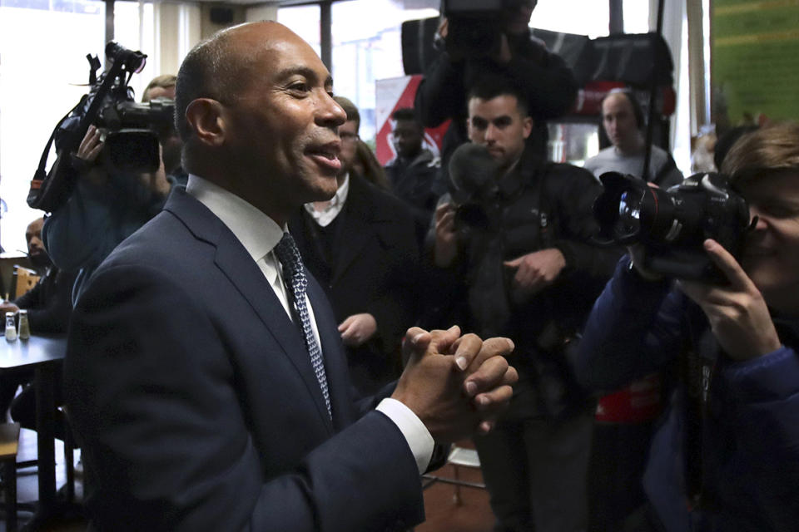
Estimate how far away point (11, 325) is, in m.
3.473
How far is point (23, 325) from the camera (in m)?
3.529
